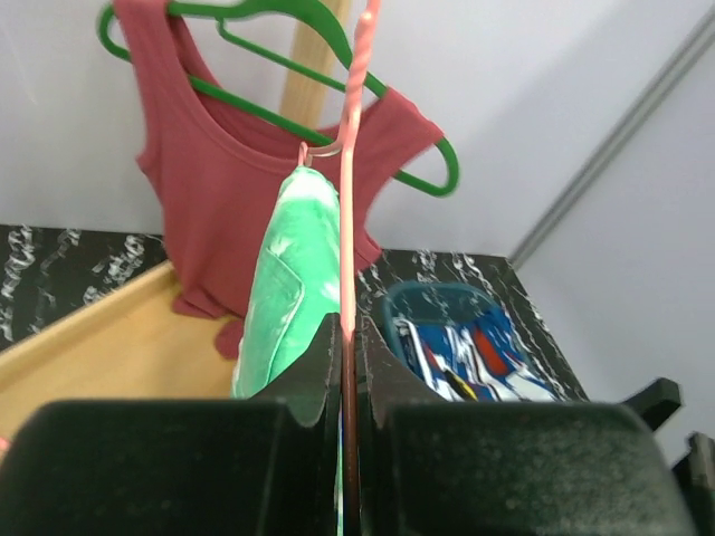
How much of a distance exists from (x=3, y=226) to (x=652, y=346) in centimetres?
112.1

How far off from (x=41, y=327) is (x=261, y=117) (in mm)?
442

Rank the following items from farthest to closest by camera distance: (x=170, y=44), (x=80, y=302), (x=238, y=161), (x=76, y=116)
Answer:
(x=80, y=302), (x=76, y=116), (x=238, y=161), (x=170, y=44)

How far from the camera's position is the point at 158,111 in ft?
1.610

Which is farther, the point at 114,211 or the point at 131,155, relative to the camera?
the point at 114,211

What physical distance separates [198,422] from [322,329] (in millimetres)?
95

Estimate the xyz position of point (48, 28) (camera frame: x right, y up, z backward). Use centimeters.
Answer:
(-36.6, 28.7, -50.8)

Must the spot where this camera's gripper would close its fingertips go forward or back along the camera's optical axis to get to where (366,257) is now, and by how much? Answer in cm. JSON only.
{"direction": "forward", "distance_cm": 42.1}

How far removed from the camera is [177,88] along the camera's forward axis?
1.519 ft

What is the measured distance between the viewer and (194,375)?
2.056 ft

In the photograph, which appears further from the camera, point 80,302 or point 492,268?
point 492,268

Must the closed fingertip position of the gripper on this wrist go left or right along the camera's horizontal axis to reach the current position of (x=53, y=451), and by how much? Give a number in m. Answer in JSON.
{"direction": "left", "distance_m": 0.020}

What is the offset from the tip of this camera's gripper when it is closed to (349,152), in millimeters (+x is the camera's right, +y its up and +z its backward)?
(-2, 62, -5)

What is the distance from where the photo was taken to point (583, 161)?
889 mm

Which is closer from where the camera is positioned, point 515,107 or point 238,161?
point 238,161

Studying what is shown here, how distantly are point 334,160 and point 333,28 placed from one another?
126 millimetres

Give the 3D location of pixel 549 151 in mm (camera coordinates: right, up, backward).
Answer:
(372, 237, -848)

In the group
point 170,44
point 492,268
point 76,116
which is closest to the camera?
point 170,44

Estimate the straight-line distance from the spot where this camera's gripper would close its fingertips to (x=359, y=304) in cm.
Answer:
68.1

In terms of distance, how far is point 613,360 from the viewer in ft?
2.749

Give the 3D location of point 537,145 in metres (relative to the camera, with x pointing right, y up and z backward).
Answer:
(0.342, 0.242, -0.829)

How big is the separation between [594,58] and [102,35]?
2.347 ft

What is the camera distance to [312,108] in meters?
0.493

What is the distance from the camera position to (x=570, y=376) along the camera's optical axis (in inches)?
34.58

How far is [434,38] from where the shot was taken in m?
0.626

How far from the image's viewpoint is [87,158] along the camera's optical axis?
642mm

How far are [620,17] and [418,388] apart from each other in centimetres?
81.4
